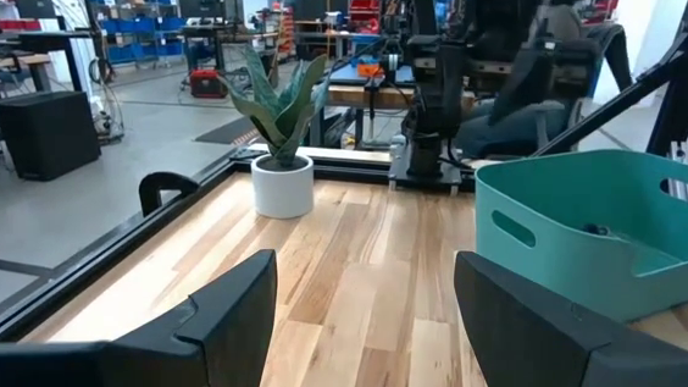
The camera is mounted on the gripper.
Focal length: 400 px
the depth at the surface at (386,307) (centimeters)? 42.6 centimeters from the camera.
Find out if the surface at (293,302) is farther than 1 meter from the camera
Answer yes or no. No
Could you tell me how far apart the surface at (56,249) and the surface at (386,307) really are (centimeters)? Approximately 225.0 centimeters.
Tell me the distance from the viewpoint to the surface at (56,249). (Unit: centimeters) The surface at (56,249) sits about 204.0 centimeters away.
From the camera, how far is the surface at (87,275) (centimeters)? It's 45.2 centimeters away.
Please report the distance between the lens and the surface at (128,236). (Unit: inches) Around 20.7 inches.
